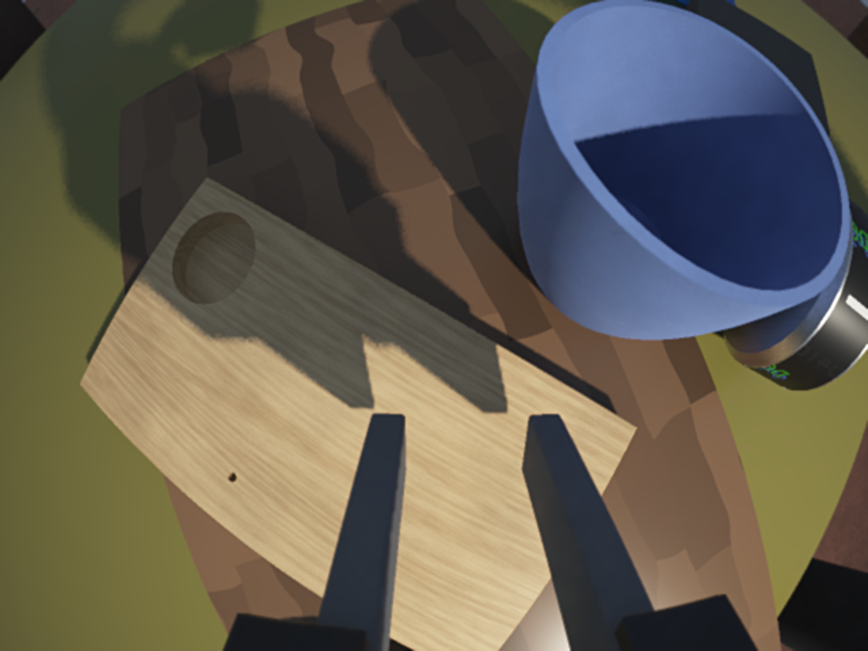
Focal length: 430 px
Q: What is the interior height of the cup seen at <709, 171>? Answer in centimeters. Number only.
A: 10
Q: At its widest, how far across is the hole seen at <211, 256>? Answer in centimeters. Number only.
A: 4
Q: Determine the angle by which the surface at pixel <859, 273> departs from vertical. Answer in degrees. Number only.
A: 73
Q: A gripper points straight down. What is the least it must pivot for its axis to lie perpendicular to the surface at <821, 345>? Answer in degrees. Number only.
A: 57
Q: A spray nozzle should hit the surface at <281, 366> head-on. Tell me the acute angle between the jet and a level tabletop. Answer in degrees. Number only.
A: 90
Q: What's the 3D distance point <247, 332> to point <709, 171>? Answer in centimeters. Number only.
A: 20
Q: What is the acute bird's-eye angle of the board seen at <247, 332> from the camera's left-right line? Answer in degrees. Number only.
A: 31
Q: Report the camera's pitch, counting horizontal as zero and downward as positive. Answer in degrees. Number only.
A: 77
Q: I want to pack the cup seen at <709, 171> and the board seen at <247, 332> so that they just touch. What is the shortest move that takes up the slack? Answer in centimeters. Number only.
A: 2
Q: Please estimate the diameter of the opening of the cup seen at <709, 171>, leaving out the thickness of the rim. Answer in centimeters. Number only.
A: 9
